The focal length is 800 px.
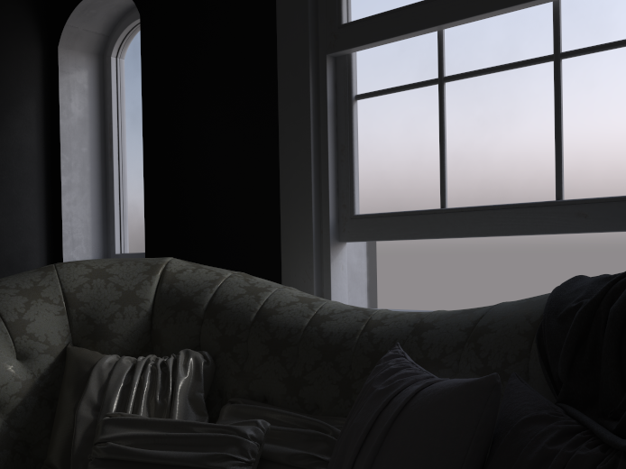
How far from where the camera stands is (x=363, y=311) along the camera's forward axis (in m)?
2.44

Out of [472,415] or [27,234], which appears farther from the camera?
[27,234]

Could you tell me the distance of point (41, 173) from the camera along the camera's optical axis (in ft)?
15.4

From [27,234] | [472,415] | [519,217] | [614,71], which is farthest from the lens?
[27,234]

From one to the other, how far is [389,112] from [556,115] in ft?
2.19

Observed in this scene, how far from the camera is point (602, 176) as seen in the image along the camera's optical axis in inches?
96.3

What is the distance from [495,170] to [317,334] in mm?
836

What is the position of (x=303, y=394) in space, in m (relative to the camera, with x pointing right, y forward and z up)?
(-0.03, 2.33, -0.47)

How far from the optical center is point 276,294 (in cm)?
265

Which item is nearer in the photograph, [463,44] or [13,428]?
[13,428]

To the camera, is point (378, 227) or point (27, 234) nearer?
point (378, 227)

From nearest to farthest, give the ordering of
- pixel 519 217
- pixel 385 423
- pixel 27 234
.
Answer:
1. pixel 385 423
2. pixel 519 217
3. pixel 27 234

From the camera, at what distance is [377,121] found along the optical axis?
303 centimetres

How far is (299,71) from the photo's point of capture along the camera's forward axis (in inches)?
124

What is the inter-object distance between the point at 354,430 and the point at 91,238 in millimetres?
3349

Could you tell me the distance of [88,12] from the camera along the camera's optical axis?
4.64 meters

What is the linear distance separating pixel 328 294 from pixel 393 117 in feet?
2.33

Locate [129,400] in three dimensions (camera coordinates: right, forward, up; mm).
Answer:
(-557, 2391, -505)

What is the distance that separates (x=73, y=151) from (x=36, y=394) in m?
2.44

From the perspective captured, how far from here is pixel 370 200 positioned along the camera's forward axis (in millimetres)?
3052

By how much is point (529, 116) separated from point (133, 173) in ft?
9.10

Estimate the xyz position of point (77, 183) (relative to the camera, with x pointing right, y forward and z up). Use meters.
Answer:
(-1.41, 4.75, 0.30)

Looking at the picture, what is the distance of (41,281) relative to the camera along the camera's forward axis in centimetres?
273
